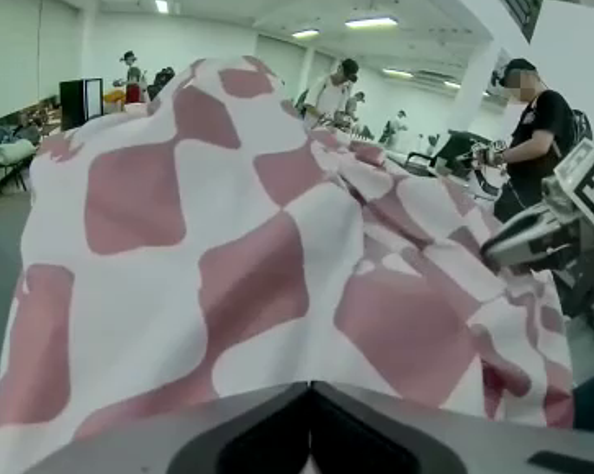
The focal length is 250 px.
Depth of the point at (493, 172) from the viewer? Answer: Approximately 2.15 m.
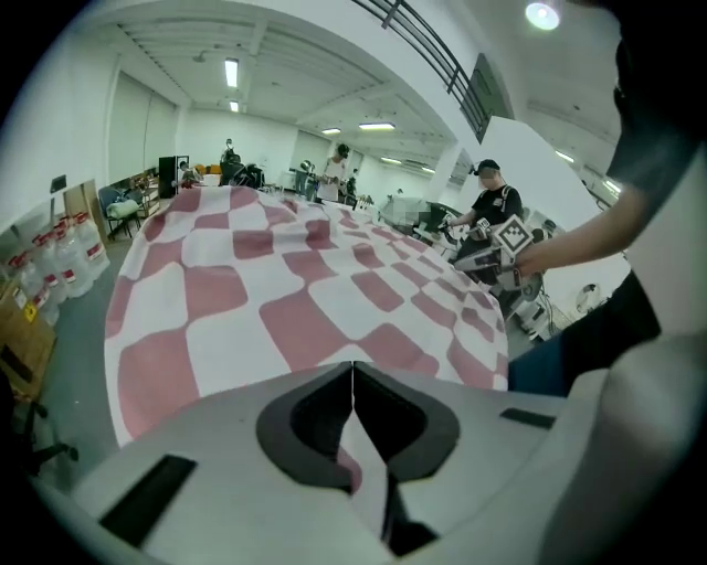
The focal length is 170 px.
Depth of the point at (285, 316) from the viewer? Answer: Approximately 0.17 m.
